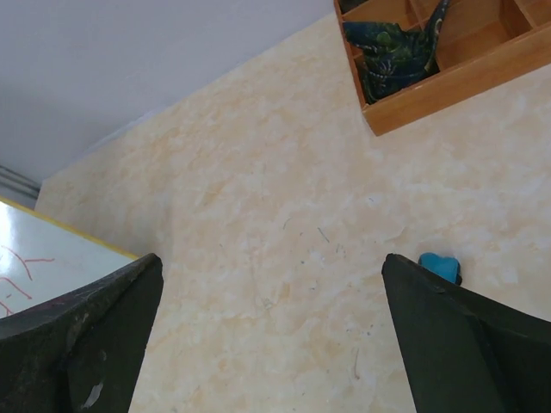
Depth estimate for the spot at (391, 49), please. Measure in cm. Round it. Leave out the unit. 39
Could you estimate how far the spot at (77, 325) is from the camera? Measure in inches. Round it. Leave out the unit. 3
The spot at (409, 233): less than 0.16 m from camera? No
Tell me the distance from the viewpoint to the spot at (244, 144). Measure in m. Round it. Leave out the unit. 0.57
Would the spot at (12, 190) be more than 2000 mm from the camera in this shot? No
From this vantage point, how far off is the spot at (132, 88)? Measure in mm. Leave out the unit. 713
